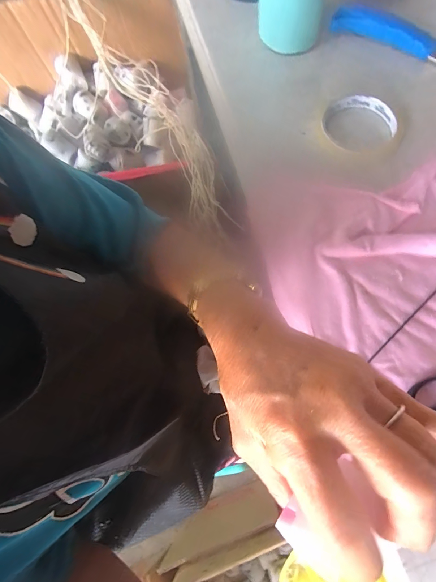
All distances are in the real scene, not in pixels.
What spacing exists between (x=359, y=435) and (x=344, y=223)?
8.51 inches

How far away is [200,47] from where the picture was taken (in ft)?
1.396

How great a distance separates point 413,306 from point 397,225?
7.8 centimetres

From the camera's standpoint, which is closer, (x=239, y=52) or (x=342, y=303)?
(x=342, y=303)

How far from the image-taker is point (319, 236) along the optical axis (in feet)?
0.881

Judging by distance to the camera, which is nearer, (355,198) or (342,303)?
(342,303)

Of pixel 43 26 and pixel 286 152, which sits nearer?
pixel 286 152

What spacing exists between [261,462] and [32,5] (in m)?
0.717

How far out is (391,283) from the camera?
243 millimetres

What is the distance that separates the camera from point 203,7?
1.403 feet

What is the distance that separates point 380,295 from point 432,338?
0.058 meters

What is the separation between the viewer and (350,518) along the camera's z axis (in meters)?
0.084

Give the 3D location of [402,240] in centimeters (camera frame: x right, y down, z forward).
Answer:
(17.5, -4.5, 25.1)

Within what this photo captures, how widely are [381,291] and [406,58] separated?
0.297m

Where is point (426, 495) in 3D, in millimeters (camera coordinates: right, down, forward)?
(71, 70, 76)

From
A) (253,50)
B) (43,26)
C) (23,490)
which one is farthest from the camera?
(43,26)

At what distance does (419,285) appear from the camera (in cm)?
23.7

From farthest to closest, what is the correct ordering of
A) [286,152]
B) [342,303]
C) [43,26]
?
1. [43,26]
2. [286,152]
3. [342,303]

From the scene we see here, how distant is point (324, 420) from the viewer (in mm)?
103

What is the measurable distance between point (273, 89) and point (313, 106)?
61 mm

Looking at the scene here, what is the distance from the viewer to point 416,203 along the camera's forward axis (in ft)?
0.853

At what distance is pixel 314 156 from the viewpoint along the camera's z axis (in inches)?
12.32

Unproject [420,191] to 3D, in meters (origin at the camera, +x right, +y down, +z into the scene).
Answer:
(0.199, -0.093, 0.264)
